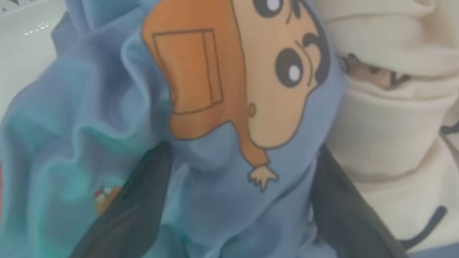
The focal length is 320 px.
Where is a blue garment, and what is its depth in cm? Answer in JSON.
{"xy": [221, 60], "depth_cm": 7.5}
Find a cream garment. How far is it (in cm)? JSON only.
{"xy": [417, 79], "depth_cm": 8.2}
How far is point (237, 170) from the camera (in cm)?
8.2
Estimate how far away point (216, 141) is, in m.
0.080
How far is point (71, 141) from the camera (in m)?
0.076
